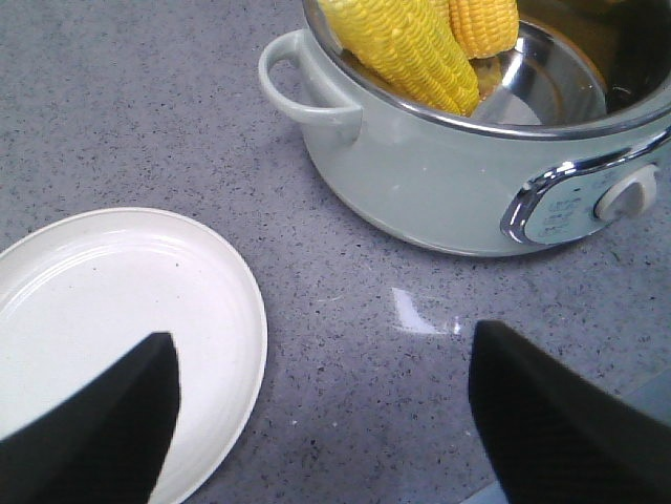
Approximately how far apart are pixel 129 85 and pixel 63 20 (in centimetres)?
11.9

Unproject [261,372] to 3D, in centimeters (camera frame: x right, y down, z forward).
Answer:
(-3.6, 7.9, 29.2)

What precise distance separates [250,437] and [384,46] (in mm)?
225

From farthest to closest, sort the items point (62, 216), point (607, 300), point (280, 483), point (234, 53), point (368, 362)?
point (234, 53)
point (62, 216)
point (607, 300)
point (368, 362)
point (280, 483)

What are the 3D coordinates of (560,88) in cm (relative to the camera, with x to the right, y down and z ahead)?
(17.1, -10.3, 38.1)

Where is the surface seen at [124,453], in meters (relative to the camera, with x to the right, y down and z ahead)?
(-0.034, 0.038, 0.089)

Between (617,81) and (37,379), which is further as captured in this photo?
(617,81)

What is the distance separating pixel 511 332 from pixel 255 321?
21.8 cm

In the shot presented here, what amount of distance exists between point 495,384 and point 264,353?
0.207m

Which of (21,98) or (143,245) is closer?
(143,245)

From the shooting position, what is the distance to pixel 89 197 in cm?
38.6

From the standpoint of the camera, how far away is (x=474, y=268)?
355 mm

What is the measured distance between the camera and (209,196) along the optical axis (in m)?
0.387

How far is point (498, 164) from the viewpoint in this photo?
0.850ft

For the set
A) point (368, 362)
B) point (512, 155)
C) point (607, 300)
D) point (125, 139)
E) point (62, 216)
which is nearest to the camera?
point (512, 155)

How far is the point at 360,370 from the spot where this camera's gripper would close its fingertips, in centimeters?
20.8

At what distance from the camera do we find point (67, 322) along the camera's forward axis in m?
0.325

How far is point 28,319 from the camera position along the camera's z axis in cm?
32.4

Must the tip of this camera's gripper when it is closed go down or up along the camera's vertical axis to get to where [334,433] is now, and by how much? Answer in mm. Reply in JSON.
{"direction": "down", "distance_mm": 86}

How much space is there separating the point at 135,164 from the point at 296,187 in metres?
0.126

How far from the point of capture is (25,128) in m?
0.423

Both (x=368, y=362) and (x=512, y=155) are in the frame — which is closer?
(x=512, y=155)

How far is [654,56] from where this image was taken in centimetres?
31.5

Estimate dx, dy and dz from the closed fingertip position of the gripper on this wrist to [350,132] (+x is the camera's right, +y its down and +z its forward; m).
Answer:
(0.014, -0.084, 0.164)

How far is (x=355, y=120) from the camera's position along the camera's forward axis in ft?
0.903

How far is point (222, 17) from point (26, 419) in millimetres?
376

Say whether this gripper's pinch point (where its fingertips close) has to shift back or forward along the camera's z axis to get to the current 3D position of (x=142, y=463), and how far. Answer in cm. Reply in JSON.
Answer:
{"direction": "back", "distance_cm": 2.4}
